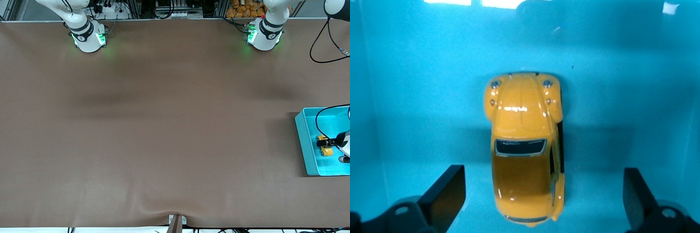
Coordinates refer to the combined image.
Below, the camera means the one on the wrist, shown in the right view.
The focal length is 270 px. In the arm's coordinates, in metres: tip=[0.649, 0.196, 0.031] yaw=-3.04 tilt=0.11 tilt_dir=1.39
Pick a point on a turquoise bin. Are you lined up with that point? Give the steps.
Turquoise bin: pixel (399, 49)
Where the gripper would land: (545, 183)
Gap right in the picture ≈ -0.097 m
Gap up in the picture ≈ 0.081 m
Picture right, in the arm's axes = (cos(yaw), sin(yaw)) = (cos(-3.04), sin(-3.04)) = (-0.995, -0.101)
Picture up, in the arm's axes = (-sin(yaw), cos(yaw)) = (0.101, -0.995)
Move = gap right × picture right + gap up × picture up = -0.097 × (-0.995, -0.101) + 0.081 × (0.101, -0.995) = (0.105, -0.071) m
Target = tip + move = (0.649, 0.196) + (0.105, -0.071) = (0.754, 0.125) m
Length of the move = √(0.105² + (-0.071)²) = 0.127 m
Lined up (within 0.02 m)? 0.127 ≥ 0.02, so no
